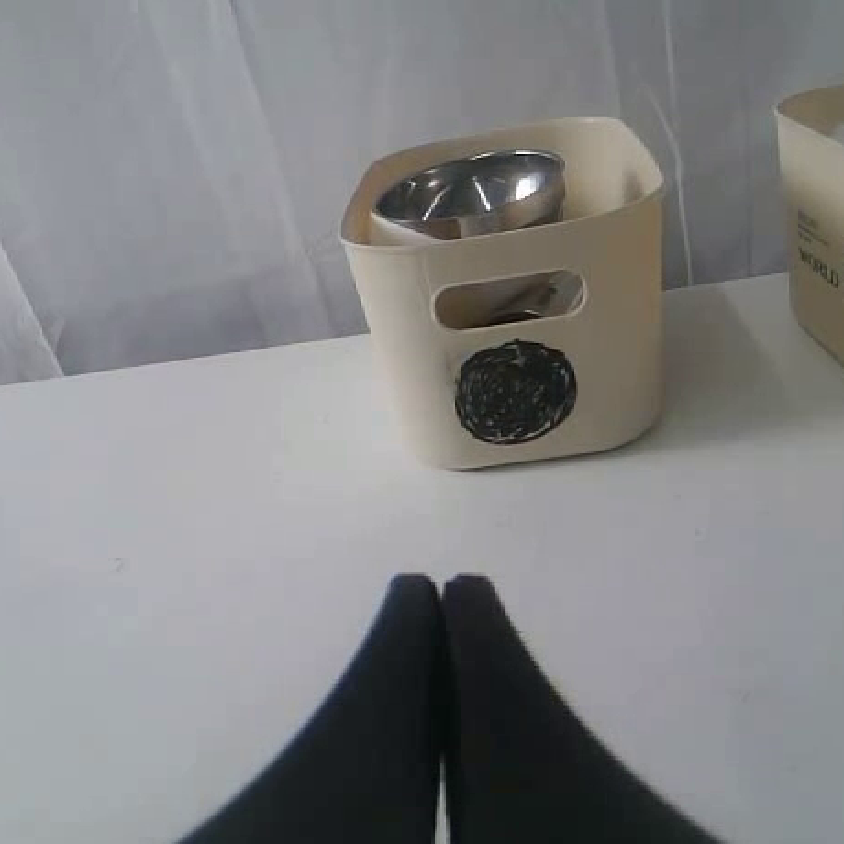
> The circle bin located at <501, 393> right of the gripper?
Yes
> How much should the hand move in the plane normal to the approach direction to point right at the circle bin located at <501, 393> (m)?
Go 0.038 meters right and 0.096 meters down.
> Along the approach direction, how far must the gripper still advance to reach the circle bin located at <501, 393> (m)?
0.357 meters in the pointing direction.
